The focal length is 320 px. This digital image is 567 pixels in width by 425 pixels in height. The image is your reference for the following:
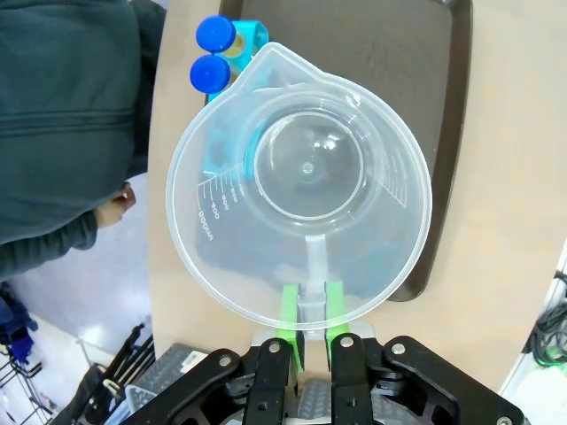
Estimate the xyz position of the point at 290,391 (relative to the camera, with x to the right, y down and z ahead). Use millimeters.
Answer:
(1, 54, 89)

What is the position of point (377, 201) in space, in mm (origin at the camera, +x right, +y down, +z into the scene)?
(48, -8, 161)

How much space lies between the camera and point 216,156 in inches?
5.08

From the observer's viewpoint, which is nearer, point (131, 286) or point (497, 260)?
point (497, 260)

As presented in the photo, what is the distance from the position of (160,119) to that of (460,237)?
41.2 centimetres

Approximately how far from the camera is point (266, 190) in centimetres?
19.6

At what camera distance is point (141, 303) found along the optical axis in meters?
1.60

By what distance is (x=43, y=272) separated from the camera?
1.74 meters

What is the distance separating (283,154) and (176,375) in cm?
36.8

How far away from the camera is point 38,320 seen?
189.9 centimetres

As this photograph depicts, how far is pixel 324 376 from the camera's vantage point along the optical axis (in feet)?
1.47

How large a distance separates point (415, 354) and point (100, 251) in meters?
1.83

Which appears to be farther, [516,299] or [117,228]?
[117,228]

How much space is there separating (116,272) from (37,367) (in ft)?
5.71

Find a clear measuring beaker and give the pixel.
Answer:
[300,186]

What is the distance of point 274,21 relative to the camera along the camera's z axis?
32.9 cm

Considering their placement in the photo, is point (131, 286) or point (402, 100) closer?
point (402, 100)

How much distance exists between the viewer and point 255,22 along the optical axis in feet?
0.94
